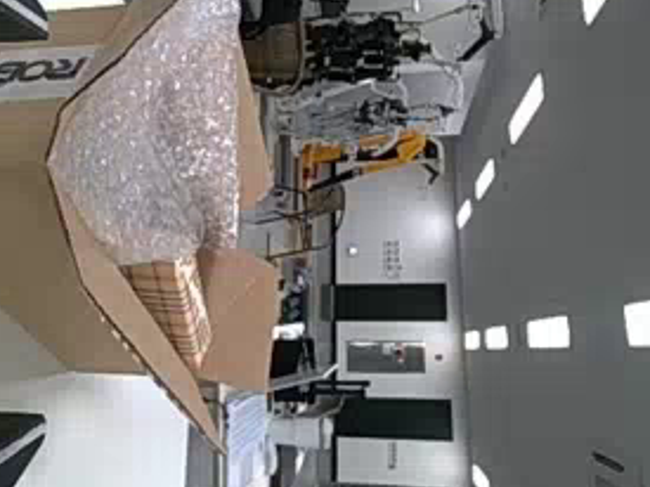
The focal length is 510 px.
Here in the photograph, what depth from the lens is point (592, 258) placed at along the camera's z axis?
417.3cm

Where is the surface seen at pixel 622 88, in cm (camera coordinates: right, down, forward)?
(201.0, -105.4, 353.8)

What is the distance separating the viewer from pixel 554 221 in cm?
499.8

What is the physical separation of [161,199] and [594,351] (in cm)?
456.4

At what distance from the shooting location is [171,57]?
0.247 metres

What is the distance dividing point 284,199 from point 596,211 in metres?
2.879

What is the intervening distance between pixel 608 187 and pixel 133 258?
4.206 m

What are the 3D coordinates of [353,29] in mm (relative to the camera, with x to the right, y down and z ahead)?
(154, -1199, 2832)

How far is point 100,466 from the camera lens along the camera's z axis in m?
0.460

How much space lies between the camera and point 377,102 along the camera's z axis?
4143 mm

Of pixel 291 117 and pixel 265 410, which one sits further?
pixel 291 117

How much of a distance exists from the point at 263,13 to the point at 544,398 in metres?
4.985

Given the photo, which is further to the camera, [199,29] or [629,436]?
[629,436]

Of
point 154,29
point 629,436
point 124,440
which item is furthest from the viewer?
point 629,436

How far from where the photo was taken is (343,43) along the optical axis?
294.4 cm

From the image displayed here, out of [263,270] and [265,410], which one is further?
[265,410]

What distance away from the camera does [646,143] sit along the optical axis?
10.736 feet

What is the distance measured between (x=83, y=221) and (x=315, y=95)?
5.086m

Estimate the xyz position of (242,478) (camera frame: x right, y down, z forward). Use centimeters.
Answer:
(-20.5, 57.7, 125.6)

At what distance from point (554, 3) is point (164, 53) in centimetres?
547.0

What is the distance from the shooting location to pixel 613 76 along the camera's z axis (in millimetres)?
3685

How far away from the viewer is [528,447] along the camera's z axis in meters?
6.031

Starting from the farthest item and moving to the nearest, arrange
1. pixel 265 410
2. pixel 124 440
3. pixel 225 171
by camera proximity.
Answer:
pixel 265 410 → pixel 124 440 → pixel 225 171
